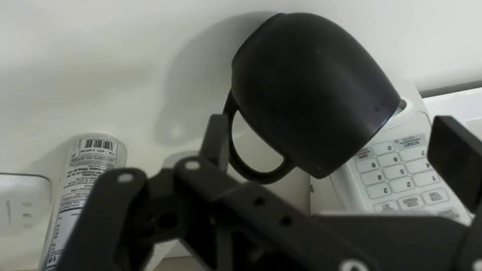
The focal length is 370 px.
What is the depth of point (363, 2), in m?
0.311
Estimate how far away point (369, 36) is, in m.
0.337
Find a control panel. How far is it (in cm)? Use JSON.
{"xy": [400, 173], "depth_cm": 29.5}
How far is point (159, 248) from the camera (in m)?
0.484
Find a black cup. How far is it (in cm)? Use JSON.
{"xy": [308, 87], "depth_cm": 24.0}
